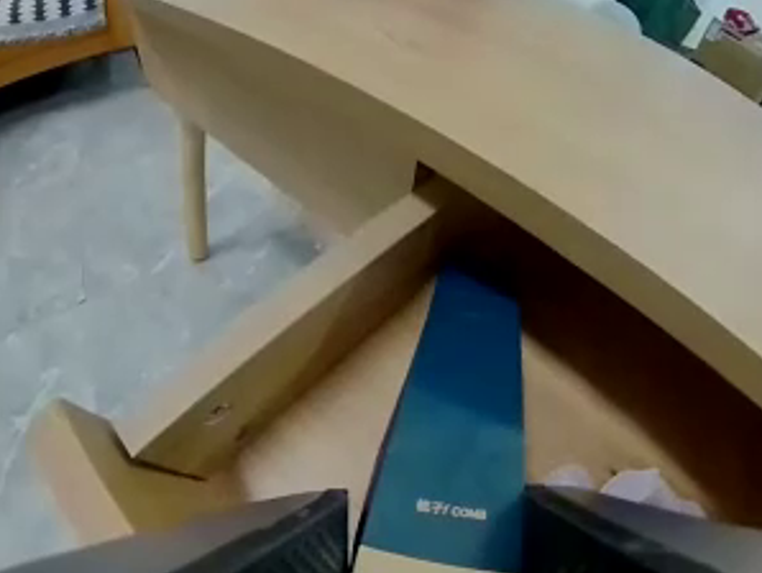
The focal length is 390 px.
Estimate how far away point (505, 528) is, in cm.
9.1
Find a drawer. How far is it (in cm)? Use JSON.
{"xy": [216, 397], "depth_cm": 11.3}
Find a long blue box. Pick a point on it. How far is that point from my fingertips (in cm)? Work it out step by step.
Where the fingertips would meet: at (461, 486), depth ≈ 11.0 cm
Long blue box: at (464, 418), depth ≈ 10.8 cm
Ahead = object depth − fingertip depth = 10.8 − 11.0 = -0.2 cm
Right of the fingertips ≈ 0.0 cm
Down from the fingertips ≈ -2.2 cm
Distance = √(ahead² + right² + down²) = √((-0.2)² + 0.0² + (-2.2)²) = 2.2 cm
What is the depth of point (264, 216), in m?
0.675
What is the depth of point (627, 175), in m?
0.138
